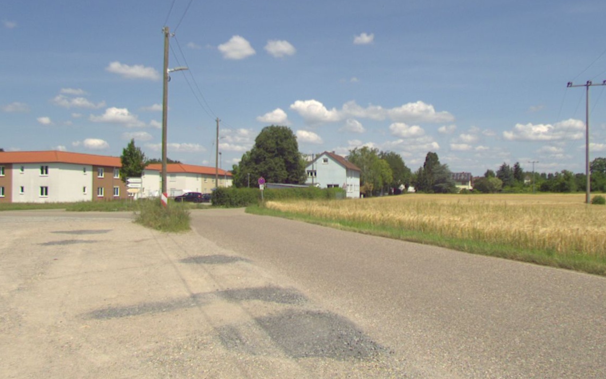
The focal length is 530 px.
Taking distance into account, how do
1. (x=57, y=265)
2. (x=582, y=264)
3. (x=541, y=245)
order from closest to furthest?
(x=582, y=264) → (x=57, y=265) → (x=541, y=245)

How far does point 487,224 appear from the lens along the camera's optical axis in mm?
13809

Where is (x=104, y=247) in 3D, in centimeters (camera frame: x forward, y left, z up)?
(1444, 540, -152)

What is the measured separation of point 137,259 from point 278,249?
10.6ft

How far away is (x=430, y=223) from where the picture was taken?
16.2m

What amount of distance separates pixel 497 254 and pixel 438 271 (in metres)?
2.55

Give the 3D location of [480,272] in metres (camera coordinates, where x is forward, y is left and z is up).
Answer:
(8.68, -2.87, -1.30)

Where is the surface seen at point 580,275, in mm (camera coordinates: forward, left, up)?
(8384, -4316, -1291)

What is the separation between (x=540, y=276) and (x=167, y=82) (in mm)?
18671

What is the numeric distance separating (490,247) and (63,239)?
512 inches

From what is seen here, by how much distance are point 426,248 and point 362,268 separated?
3417 mm

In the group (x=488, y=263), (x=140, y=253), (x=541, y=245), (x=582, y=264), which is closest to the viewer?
(x=582, y=264)

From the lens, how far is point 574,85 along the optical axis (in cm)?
5607

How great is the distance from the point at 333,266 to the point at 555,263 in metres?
3.86

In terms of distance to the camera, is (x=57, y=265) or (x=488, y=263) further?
(x=57, y=265)

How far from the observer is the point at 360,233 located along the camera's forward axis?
1716cm

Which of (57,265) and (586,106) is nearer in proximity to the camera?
(57,265)

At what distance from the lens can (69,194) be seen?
242 ft

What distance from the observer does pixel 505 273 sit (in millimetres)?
8518

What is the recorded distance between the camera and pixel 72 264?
10793 millimetres

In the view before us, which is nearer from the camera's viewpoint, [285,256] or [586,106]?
[285,256]

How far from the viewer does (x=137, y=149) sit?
166ft

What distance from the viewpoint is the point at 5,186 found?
73.6 metres
